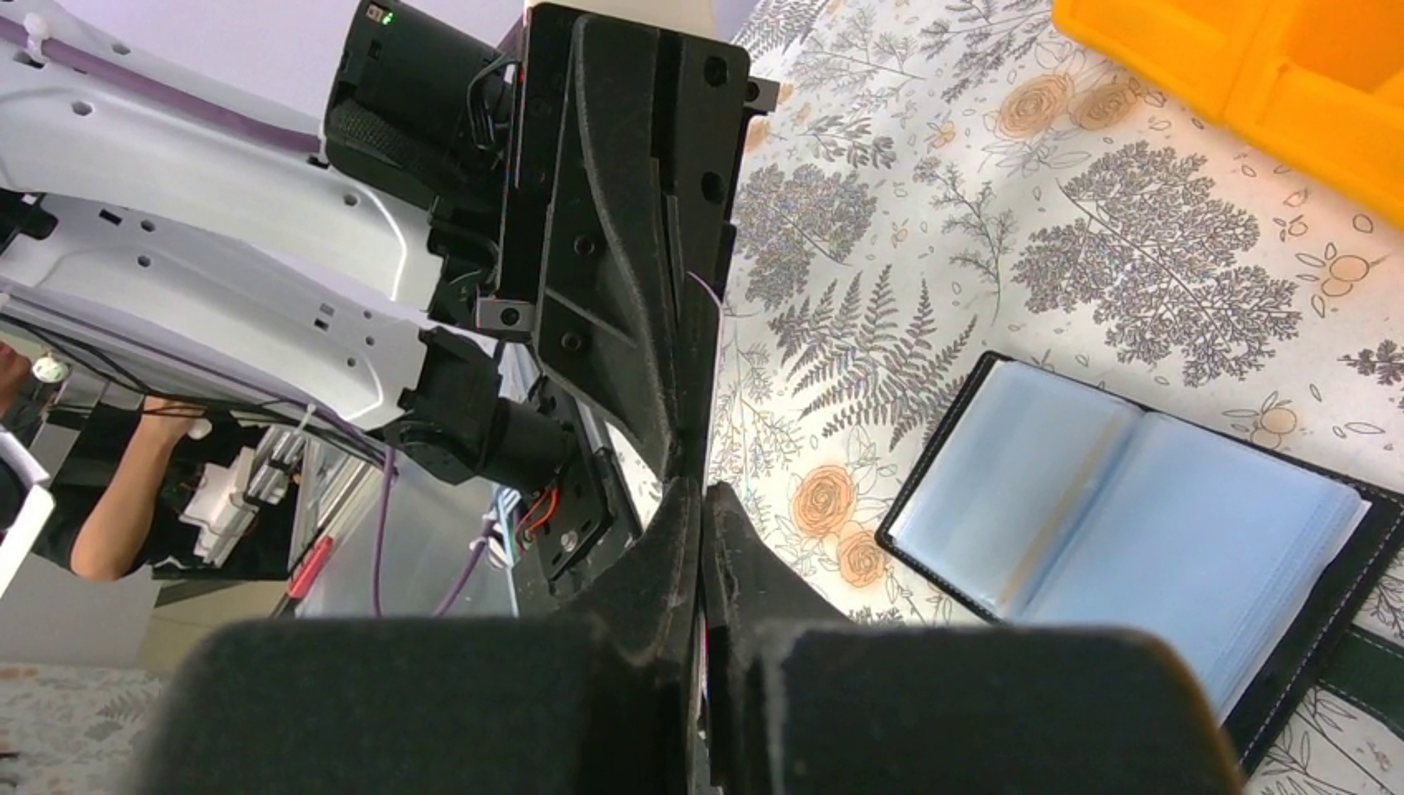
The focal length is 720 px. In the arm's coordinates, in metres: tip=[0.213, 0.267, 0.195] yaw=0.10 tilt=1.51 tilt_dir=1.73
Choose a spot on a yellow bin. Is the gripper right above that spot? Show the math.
Yellow bin: at (1283, 67)
Going straight down, the gripper lands at: (1068, 666)
Gap right in the image ~ 0.140 m
Gap up in the image ~ 0.157 m
Image right, in the arm's axes = (cos(yaw), sin(yaw)) = (cos(0.10), sin(0.10)) = (0.995, 0.100)
Image up, in the arm's axes = (-sin(yaw), cos(yaw)) = (-0.100, 0.995)
Move = gap right * image right + gap up * image up = 0.140 * (0.995, 0.100) + 0.157 * (-0.100, 0.995) = (0.124, 0.170) m
Goal = tip + move = (0.213, 0.267) + (0.124, 0.170) = (0.337, 0.437) m
Distance to move = sqrt(0.124**2 + 0.170**2) = 0.210 m
Lined up (within 0.02 m)? 0.210 >= 0.02, so no
